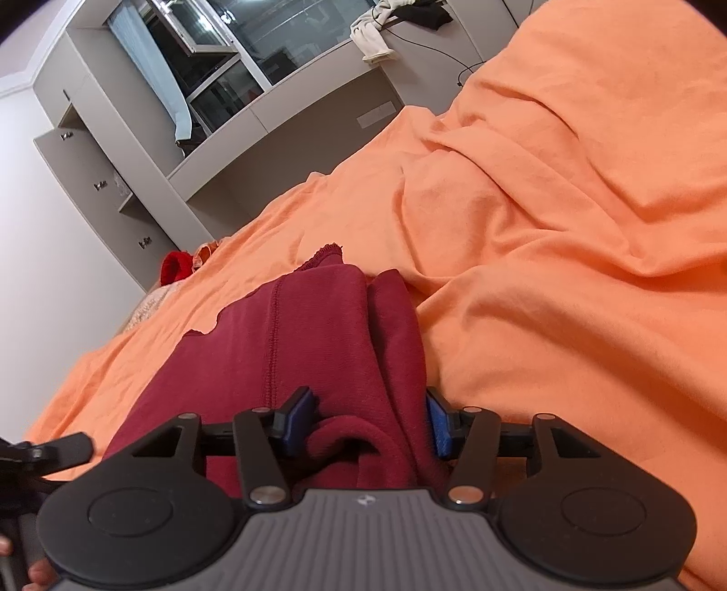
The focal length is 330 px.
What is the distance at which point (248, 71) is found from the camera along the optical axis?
178.8 cm

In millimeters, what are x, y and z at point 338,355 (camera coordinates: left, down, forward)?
(12, 16, 139)

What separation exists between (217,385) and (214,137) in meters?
1.86

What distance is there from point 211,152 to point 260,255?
1.57 metres

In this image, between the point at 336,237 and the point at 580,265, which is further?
the point at 336,237

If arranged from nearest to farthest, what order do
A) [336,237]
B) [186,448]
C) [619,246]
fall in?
1. [186,448]
2. [619,246]
3. [336,237]

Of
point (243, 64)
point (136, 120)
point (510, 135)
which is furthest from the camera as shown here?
point (243, 64)

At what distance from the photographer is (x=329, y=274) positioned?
17.9cm

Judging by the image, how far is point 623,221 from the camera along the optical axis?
16.4 centimetres

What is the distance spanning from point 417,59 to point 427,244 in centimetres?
154.2

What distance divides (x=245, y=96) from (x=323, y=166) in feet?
2.79

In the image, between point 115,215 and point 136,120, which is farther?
point 115,215

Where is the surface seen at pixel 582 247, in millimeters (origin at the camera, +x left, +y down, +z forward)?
(-111, -37, 147)

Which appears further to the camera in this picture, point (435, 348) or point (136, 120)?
point (136, 120)

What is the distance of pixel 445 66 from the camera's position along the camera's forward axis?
1.24 metres

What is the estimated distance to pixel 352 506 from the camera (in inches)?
2.33

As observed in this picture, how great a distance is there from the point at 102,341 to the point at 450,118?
208.7 cm

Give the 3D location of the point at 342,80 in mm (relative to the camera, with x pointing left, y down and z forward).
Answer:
(123, -1152, 1345)

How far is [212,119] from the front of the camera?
2.05 metres

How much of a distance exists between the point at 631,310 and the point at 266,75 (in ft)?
8.46

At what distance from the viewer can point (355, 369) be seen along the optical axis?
13.1cm

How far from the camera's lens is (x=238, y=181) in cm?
219.6

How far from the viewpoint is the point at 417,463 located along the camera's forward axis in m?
0.10
